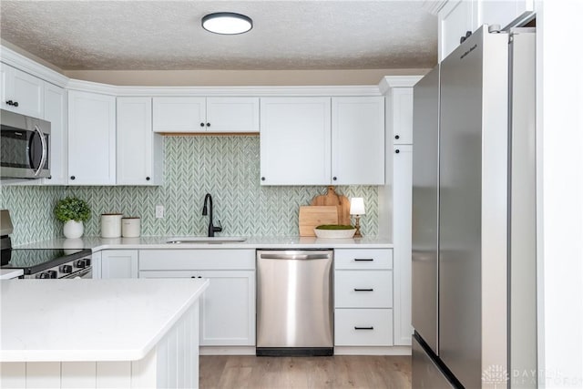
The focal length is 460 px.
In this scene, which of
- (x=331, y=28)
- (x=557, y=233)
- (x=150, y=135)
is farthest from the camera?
(x=150, y=135)

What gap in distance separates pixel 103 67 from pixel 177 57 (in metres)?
0.79

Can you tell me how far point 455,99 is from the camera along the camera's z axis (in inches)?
57.9

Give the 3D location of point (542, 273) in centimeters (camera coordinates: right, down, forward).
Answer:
(67, 21, 122)

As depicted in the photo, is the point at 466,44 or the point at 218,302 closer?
the point at 466,44

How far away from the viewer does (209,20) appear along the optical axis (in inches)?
109

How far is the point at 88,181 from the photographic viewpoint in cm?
368

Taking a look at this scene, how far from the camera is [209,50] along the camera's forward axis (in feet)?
11.6

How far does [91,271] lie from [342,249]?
1827 mm

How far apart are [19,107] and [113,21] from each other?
32.1 inches

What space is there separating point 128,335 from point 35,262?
5.76 feet

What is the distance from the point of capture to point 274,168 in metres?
3.80

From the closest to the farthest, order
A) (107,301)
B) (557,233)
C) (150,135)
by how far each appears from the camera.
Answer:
(557,233), (107,301), (150,135)

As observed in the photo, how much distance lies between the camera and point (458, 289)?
1.43 metres

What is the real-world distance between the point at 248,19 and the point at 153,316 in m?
2.02

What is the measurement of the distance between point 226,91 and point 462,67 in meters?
2.63

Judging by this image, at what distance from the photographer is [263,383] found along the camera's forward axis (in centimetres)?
306

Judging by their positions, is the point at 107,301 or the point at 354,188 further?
the point at 354,188

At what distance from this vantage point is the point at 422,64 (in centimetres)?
395

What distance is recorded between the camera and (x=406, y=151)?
3.58 meters

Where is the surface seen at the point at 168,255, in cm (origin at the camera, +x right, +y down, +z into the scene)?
(-95, 47, 353)

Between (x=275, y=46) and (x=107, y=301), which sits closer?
(x=107, y=301)

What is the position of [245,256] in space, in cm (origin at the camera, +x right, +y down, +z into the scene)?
(-35, 48, 353)
